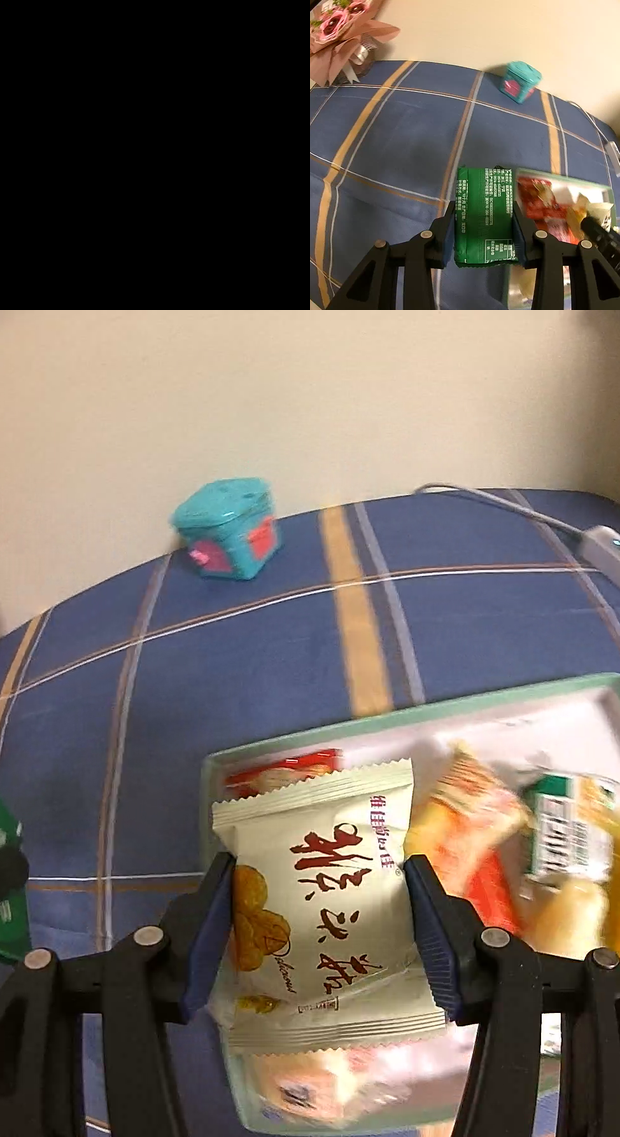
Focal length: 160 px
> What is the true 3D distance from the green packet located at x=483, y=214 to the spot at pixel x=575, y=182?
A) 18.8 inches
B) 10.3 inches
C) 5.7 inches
B
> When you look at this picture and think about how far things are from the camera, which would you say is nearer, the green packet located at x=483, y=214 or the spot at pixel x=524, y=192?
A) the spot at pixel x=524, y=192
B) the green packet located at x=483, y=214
B
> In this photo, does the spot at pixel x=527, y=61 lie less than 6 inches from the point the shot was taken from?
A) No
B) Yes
A
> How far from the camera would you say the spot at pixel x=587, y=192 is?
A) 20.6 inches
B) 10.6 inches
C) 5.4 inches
B
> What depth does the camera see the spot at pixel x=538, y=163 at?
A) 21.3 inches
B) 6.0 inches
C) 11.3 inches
C
